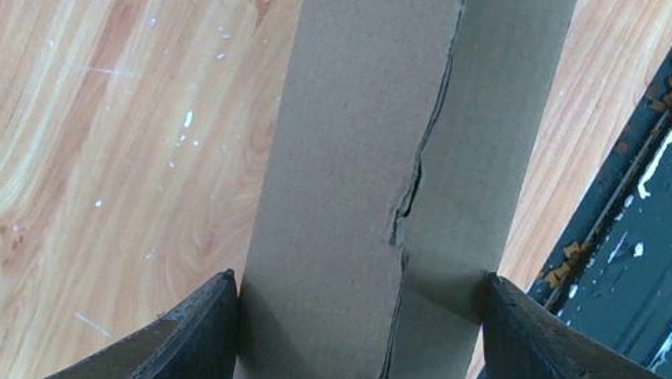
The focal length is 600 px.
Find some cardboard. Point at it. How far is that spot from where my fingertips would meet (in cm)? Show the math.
Where the fingertips would meet: at (362, 285), depth: about 14.9 cm
Cardboard: at (432, 25), depth: about 11.5 cm
Forward = object depth - fingertip depth = 11.5 - 14.9 = -3.4 cm
Right of the fingertips: about 1.4 cm
Down from the fingertips: about -5.4 cm
Distance = sqrt(forward^2 + right^2 + down^2) = sqrt((-3.4)^2 + 1.4^2 + (-5.4)^2) = 6.5 cm
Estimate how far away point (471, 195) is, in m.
0.133
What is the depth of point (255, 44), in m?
0.316
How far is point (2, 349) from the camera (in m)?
0.345
